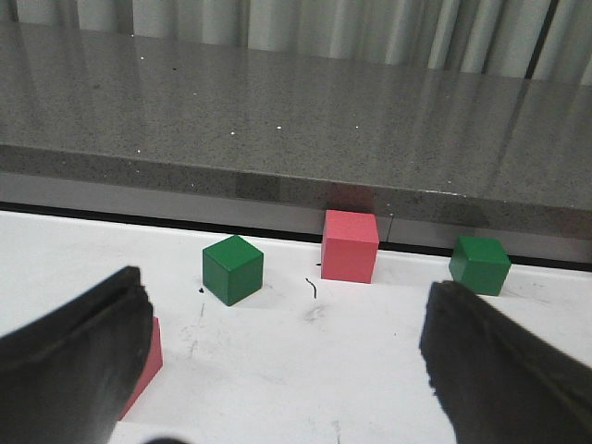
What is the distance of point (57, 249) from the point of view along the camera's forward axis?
53.8 cm

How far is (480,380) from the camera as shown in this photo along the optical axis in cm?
8.8

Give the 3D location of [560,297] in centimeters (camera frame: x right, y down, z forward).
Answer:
(31.4, 11.4, 54.5)

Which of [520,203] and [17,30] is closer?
[520,203]

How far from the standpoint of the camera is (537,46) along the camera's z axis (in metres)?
1.065

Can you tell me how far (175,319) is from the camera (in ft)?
1.509

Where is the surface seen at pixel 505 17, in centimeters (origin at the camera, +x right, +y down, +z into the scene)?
(47.4, -41.9, 103.9)

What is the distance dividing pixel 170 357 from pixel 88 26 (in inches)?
37.61

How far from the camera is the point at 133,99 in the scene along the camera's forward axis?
72.0 cm

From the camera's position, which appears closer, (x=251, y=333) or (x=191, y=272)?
(x=251, y=333)

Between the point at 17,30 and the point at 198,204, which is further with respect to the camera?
the point at 17,30

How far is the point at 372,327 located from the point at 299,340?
0.263 feet

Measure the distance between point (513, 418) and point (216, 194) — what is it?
1.680ft

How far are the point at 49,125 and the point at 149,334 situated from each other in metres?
0.594

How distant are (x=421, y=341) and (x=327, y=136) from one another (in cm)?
56.6

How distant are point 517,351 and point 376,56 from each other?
1100 millimetres

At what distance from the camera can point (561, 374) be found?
0.234 ft

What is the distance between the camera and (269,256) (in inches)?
22.10

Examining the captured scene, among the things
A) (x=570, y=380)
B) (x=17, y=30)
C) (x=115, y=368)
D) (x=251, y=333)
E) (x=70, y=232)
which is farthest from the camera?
(x=17, y=30)

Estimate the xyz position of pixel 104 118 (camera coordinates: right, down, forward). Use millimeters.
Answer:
(-272, -117, 644)

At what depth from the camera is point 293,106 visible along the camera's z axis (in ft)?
2.503

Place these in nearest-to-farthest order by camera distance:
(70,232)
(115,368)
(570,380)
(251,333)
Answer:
(570,380)
(115,368)
(251,333)
(70,232)

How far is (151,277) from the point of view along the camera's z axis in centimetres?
51.0
